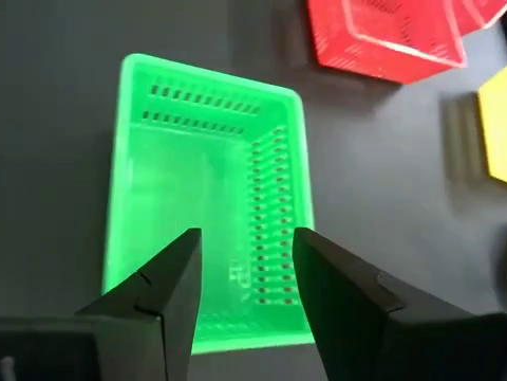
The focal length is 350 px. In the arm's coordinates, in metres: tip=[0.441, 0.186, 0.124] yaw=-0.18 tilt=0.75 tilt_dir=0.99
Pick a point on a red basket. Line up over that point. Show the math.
Red basket: pixel (393, 47)
Going straight down, the gripper lands at: (174, 277)
Offset right in the picture ~ 0.183 m
Offset up in the picture ~ 0.203 m
Picture right, in the arm's axes = (cos(yaw), sin(yaw)) = (cos(-0.18), sin(-0.18)) = (0.984, -0.179)
Picture up, in the arm's axes = (-sin(yaw), cos(yaw)) = (0.179, 0.984)
Move = offset right * picture right + offset up * picture up = 0.183 * (0.984, -0.179) + 0.203 * (0.179, 0.984) = (0.216, 0.167) m
Target = tip + move = (0.441, 0.186) + (0.216, 0.167) = (0.657, 0.353) m
Length of the move = sqrt(0.216**2 + 0.167**2) = 0.273 m
Already lined up (within 0.02 m)? 0.273 >= 0.02, so no
